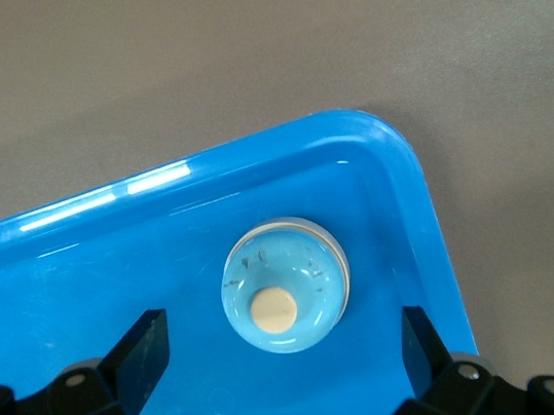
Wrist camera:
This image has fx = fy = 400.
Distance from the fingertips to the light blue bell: 0.5 in.
